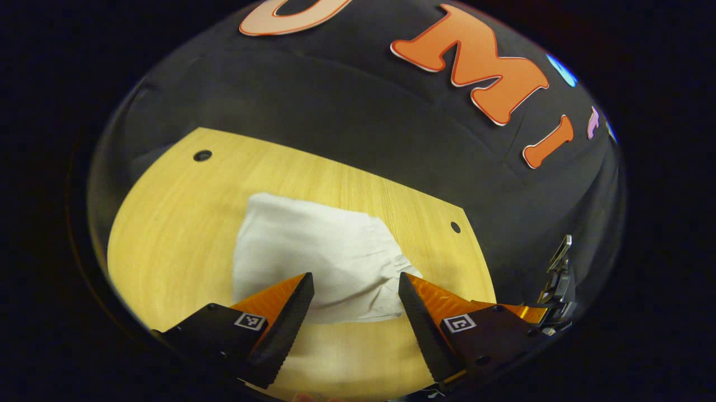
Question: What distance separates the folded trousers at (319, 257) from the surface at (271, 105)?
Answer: 39.4cm

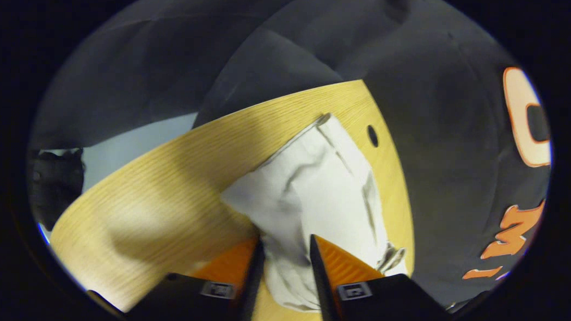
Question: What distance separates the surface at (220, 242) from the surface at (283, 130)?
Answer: 14.2cm

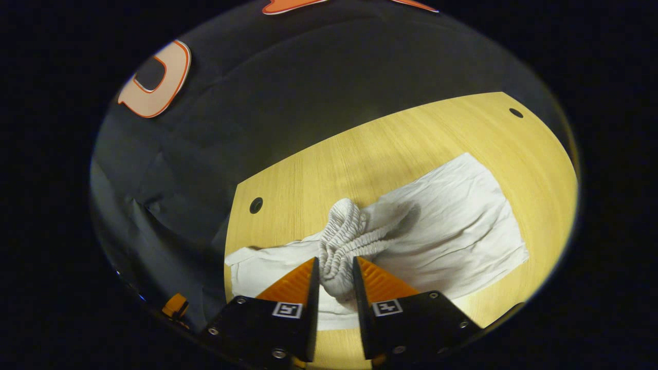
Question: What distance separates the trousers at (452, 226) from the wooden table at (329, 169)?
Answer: 28.2cm

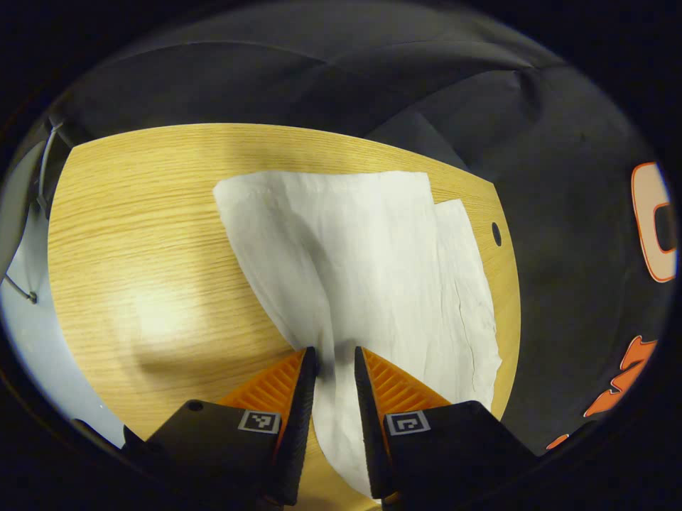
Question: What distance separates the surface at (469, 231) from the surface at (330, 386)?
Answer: 29.3cm

